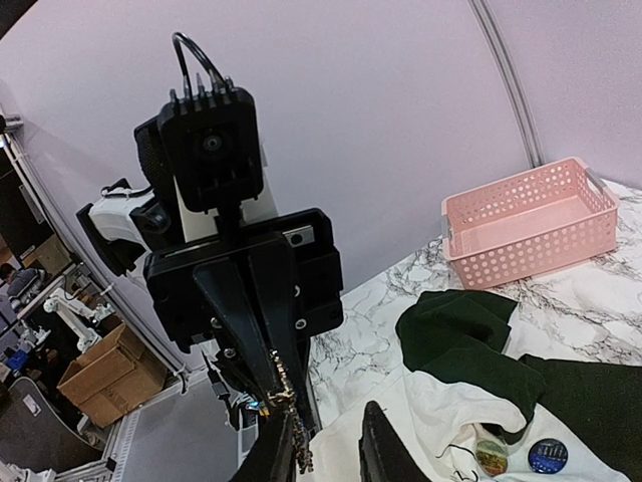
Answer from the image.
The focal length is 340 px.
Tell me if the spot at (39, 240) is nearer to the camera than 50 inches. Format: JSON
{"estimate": true}

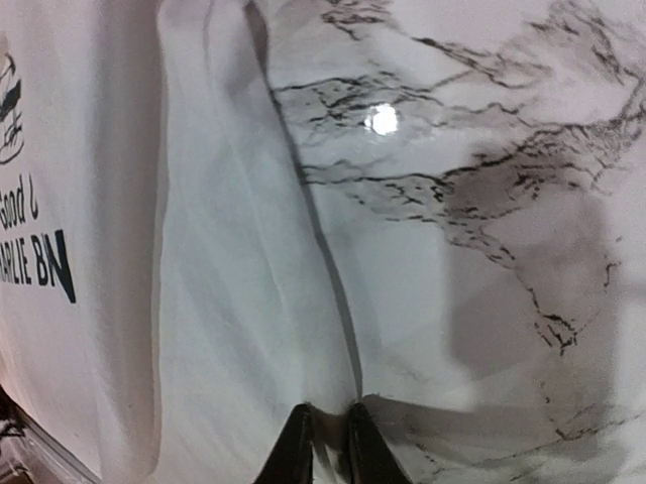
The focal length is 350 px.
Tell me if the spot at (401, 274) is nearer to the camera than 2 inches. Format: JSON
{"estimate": false}

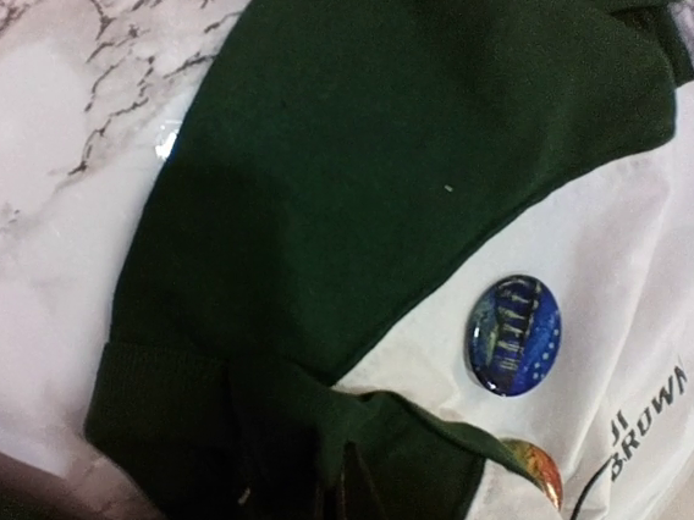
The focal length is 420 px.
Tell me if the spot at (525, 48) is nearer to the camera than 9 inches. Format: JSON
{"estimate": true}

